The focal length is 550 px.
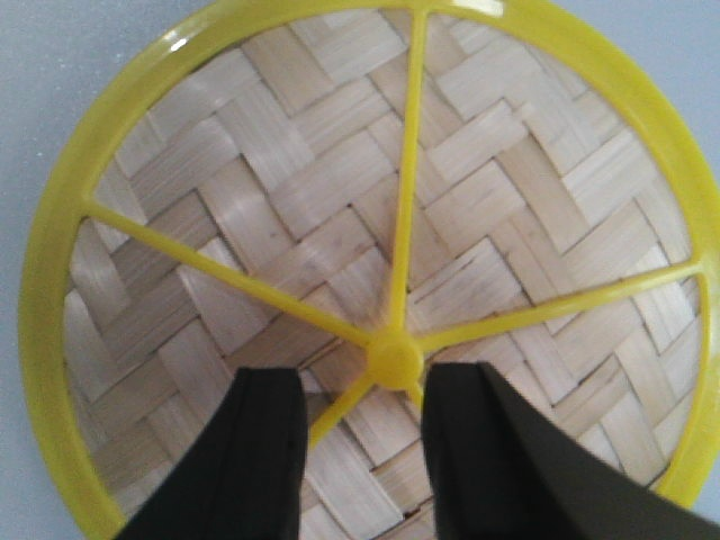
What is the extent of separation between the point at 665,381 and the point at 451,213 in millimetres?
84

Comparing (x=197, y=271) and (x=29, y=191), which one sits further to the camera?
(x=29, y=191)

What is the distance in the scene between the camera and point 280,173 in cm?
15.2

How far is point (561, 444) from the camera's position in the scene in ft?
0.273

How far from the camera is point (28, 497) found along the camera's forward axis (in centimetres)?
18.5

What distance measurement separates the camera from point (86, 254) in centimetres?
16.0

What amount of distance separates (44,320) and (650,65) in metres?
0.208

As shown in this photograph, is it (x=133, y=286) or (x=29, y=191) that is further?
(x=29, y=191)

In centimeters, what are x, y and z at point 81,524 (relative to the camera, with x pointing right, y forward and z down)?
(-8.2, 16.7, 8.0)

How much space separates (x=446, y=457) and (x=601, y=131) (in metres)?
0.114

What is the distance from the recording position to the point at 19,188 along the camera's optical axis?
0.180m

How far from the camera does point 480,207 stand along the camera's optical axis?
0.499 feet

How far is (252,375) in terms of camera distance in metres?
0.108

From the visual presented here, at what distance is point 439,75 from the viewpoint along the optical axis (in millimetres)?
157

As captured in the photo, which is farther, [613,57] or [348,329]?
[613,57]

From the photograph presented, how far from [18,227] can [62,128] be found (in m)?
0.035

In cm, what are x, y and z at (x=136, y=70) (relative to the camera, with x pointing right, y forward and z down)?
(-6.3, 16.1, -5.4)

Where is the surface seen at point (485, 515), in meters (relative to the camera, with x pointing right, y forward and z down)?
(0.018, 0.077, 0.035)

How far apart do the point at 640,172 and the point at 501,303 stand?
0.194 feet

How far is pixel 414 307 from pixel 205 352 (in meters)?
0.058

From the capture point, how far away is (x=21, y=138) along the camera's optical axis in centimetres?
18.0
